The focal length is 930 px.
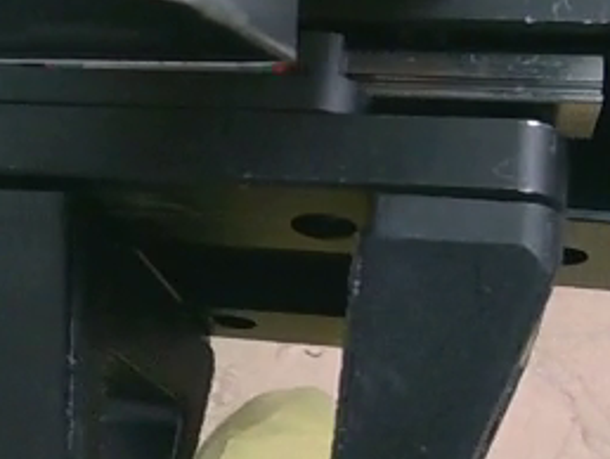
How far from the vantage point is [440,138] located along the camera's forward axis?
9.8 centimetres

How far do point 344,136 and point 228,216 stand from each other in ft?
0.06

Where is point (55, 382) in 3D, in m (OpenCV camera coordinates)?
(-0.028, 0.017, 0.101)

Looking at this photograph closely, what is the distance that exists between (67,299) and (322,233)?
3.0cm

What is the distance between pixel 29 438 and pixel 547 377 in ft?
1.38

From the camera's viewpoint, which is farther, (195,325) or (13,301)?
(195,325)

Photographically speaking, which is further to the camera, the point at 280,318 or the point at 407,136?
the point at 280,318

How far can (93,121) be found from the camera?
0.10 m

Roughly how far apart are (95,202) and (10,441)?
2.9cm

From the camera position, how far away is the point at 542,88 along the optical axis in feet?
0.34

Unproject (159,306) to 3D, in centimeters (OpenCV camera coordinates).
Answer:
(-2.0, 1.1, 12.6)

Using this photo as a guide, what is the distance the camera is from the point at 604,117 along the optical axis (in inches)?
4.44

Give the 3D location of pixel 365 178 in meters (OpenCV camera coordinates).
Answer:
(0.006, -0.005, 0.097)

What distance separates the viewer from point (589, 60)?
105 millimetres

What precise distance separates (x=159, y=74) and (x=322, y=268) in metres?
0.04

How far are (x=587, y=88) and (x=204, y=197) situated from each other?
0.144ft

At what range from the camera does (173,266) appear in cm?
12.8

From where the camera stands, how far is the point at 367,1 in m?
0.11

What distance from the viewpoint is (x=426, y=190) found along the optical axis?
9.6 centimetres

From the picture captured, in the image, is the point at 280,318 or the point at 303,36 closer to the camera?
the point at 303,36

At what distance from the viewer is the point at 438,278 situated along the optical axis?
3.74 inches
